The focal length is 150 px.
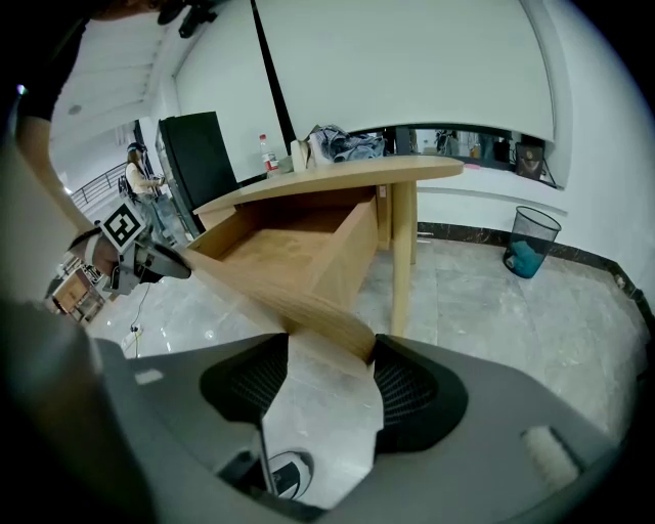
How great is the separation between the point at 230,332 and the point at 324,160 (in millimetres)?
920

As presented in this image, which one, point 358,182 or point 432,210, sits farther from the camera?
point 432,210

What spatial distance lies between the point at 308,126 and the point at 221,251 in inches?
44.28

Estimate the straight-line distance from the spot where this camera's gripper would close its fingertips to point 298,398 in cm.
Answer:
38.5

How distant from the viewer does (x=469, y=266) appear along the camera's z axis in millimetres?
556

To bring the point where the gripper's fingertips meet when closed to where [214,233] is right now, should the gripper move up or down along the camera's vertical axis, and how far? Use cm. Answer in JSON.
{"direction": "up", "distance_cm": 10.7}

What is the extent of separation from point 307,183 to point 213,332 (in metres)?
0.720

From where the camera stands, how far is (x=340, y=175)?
16.5 cm

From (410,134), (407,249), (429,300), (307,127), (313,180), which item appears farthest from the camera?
(307,127)

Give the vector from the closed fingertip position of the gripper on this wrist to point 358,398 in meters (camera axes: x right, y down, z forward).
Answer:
(0.076, 0.294, 0.190)

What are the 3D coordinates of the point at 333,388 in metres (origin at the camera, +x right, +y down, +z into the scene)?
(0.006, 0.339, 0.328)

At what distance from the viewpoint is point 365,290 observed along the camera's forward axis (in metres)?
0.589

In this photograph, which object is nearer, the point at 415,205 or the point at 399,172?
the point at 399,172

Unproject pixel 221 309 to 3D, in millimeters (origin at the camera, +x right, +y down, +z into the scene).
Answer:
(-533, 251, 637)

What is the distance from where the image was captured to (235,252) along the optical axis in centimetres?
30.4

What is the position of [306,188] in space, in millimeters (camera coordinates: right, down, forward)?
(-32, -92, 192)

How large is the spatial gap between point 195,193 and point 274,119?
80.3 centimetres

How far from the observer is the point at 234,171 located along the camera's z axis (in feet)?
4.566

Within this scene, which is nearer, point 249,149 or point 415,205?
point 415,205

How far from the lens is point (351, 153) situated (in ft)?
2.379

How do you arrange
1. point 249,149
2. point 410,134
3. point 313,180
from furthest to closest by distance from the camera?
point 249,149, point 410,134, point 313,180

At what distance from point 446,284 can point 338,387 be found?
1.745 feet

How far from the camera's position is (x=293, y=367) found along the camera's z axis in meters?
0.387

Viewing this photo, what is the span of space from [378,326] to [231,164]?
1.955 meters

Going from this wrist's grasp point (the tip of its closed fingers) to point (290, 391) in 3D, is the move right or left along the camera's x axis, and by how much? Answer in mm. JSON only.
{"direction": "left", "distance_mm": 103}

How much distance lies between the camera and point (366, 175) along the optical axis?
6.03 inches

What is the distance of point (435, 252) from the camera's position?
688 millimetres
